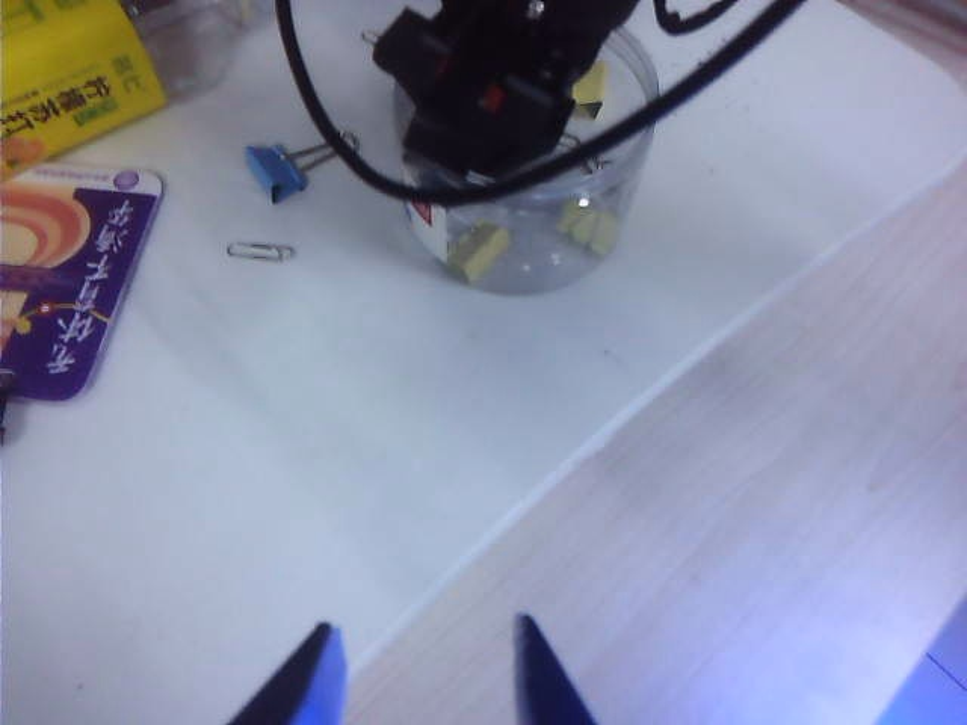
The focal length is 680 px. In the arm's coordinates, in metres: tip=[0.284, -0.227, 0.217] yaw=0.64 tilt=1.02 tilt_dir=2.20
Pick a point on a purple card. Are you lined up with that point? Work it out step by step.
Purple card: at (76, 219)
Going straight down, the gripper lands at: (462, 713)
Gap right in the image ≈ -0.168 m
Gap up in the image ≈ 0.178 m
Image right, in the arm's axes = (cos(yaw), sin(yaw)) = (cos(0.64), sin(0.64)) = (0.802, 0.597)
Image up, in the arm's axes = (-sin(yaw), cos(yaw)) = (-0.597, 0.802)
Move = gap right · image right + gap up · image up = -0.168 · (0.802, 0.597) + 0.178 · (-0.597, 0.802) = (-0.241, 0.042) m
Goal = tip + move = (0.284, -0.227) + (-0.241, 0.042) = (0.043, -0.185) m
Length of the move = √((-0.241)² + 0.042²) = 0.245 m
Lined up (within 0.02 m)? 0.245 ≥ 0.02, so no
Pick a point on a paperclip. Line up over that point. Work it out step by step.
Paperclip: at (250, 249)
Going straight down, the gripper lands at: (462, 713)
Gap right in the image ≈ -0.096 m
Gap up in the image ≈ 0.171 m
Image right, in the arm's axes = (cos(yaw), sin(yaw)) = (cos(0.64), sin(0.64)) = (0.802, 0.597)
Image up, in the arm's axes = (-sin(yaw), cos(yaw)) = (-0.597, 0.802)
Move = gap right · image right + gap up · image up = -0.096 · (0.802, 0.597) + 0.171 · (-0.597, 0.802) = (-0.179, 0.080) m
Goal = tip + move = (0.284, -0.227) + (-0.179, 0.080) = (0.105, -0.147) m
Length of the move = √((-0.179)² + 0.080²) = 0.196 m
Lined up before the move (within 0.02 m)? 0.196 ≥ 0.02, so no
